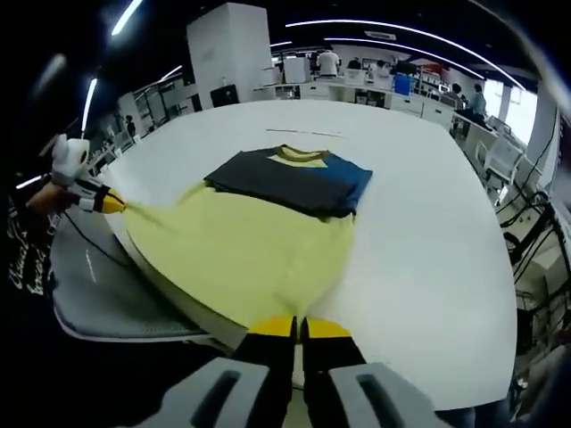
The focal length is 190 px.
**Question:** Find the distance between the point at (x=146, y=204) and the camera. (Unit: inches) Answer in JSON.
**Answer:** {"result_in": 15.0}

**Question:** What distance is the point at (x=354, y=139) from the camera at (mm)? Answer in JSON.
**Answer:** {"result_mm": 483}

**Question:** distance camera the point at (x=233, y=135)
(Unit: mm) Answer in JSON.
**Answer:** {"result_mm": 591}

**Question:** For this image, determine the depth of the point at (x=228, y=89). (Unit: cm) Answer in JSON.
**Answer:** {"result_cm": 212.4}

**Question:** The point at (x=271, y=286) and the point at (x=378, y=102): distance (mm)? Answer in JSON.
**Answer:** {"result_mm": 4761}

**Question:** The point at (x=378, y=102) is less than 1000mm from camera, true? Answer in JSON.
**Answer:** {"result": false}

